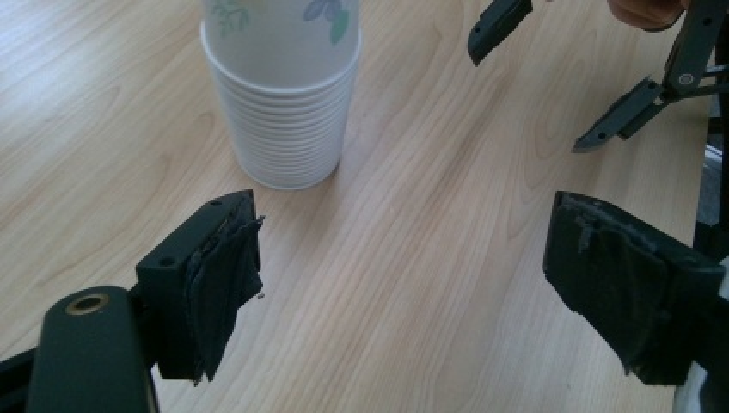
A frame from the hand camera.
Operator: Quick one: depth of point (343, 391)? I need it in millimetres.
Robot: I'd estimate 201 millimetres.
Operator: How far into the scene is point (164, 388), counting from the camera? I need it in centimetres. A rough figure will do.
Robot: I'd estimate 19 centimetres.
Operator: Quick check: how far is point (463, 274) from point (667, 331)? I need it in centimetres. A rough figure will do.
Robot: Somewhere around 17 centimetres.
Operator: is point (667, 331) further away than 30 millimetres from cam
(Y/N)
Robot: Y
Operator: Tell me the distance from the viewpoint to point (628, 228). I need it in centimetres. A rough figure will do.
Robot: It's about 7 centimetres away.
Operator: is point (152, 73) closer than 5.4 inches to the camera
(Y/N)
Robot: N
